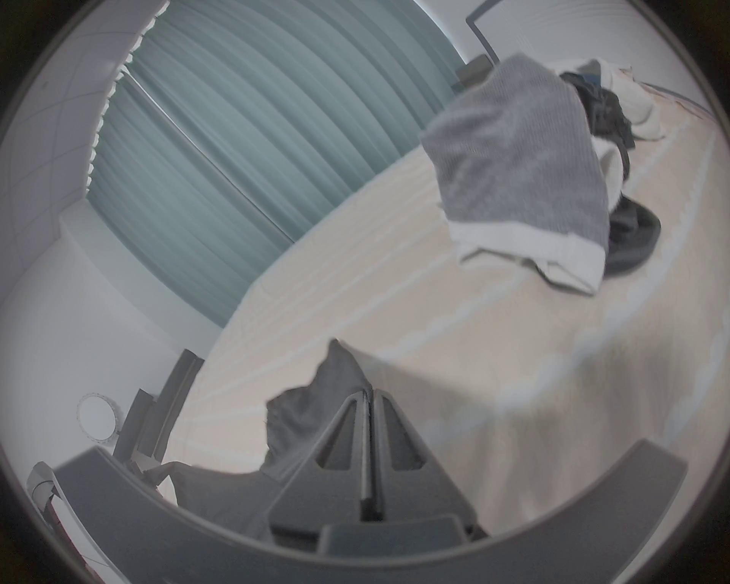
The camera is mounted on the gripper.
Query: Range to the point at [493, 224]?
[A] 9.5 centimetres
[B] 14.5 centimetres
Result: B
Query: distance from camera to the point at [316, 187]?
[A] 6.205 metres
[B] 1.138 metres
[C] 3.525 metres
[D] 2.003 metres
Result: B
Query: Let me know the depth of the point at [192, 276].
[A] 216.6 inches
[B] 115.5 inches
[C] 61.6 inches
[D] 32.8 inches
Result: C
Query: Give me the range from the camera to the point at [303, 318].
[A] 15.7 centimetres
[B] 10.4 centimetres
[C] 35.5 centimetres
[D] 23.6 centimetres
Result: C
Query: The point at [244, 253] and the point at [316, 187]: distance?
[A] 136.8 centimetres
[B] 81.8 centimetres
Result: B
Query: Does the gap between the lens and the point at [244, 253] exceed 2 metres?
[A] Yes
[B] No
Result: B
